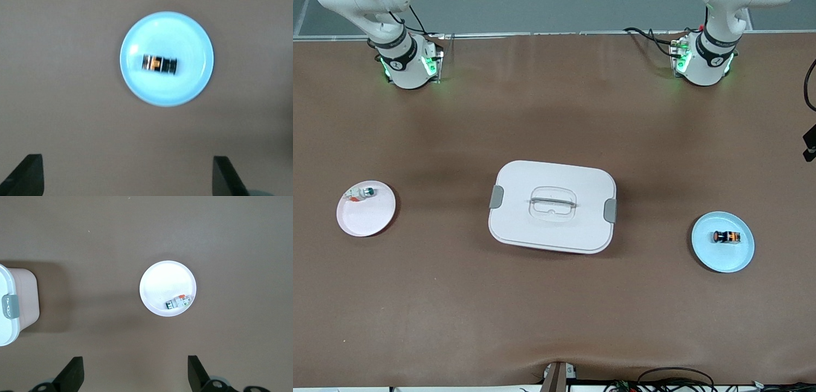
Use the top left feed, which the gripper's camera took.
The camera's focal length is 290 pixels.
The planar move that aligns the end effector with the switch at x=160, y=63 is 1.5 inches to the right and 1.0 inches up.
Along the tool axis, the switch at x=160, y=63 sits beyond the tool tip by 15.7 inches.
